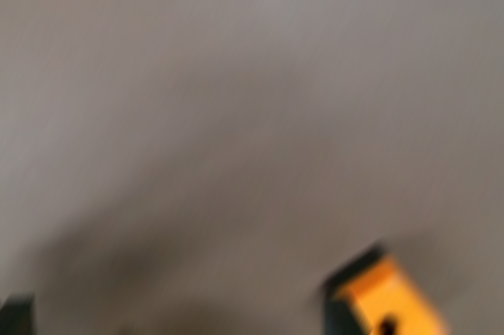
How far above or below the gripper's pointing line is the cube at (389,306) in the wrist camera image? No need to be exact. Down by 5 inches.
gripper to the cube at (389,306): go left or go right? Right.
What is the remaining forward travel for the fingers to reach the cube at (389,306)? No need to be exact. 10 inches.
